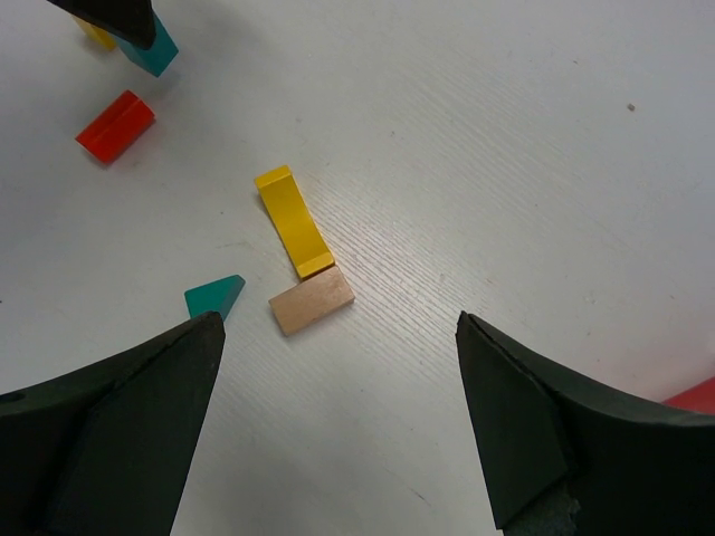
**Question:** From the viewpoint of someone facing the lens, which side is the teal block located at 152,60 on when compared to the yellow block located at 306,248, left or right?
**Answer:** Right

**Question:** If I put my fingers on the left side of the red block located at 127,116, from the camera's view, are they between the red block located at 127,116 and the yellow block located at 306,248?
**Answer:** No

**Question:** Someone directly in front of the camera, looking back at it, wants to face the red block located at 127,116. Should they turn right or left?
**Answer:** Right

